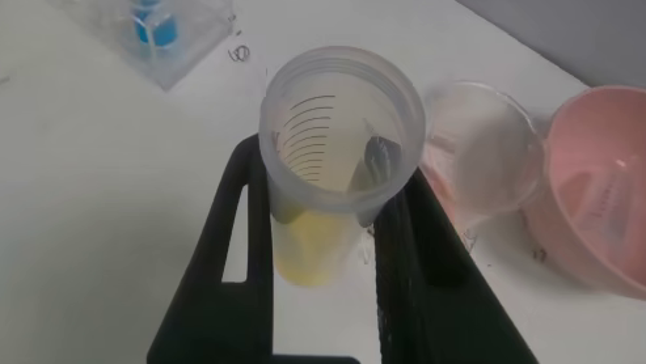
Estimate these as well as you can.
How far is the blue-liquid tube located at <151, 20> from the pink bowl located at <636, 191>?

38.2 cm

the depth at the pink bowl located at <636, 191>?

34.9 cm

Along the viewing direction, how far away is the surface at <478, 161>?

30.0 cm

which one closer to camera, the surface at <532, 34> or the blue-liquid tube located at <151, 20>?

the blue-liquid tube located at <151, 20>

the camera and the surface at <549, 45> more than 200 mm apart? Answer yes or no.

yes

